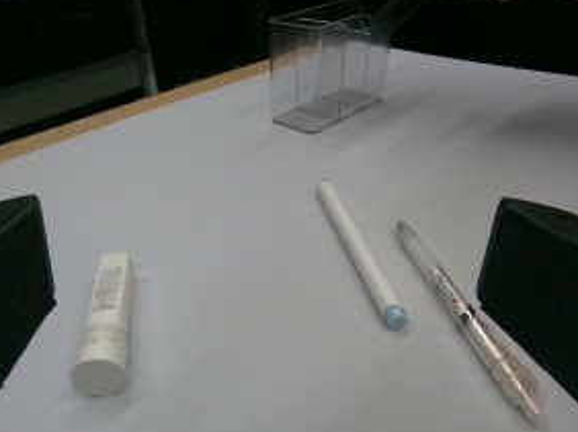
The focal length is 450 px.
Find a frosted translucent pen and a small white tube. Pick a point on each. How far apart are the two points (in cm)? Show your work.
Frosted translucent pen: at (513, 377), depth ≈ 20.2 cm
Small white tube: at (99, 371), depth ≈ 21.2 cm
Offset in the image plane ≈ 19.2 cm
Depth offset = 21.2 − 20.2 = 1.0 cm
Total distance = √(offset in the image plane² + depth offset²) = √(19.2² + 1.0²) = 19.2 cm
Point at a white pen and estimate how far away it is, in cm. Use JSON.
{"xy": [384, 297], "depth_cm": 24.4}
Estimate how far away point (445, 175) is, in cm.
36.5
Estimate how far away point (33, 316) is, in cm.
8.2
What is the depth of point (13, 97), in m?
1.692
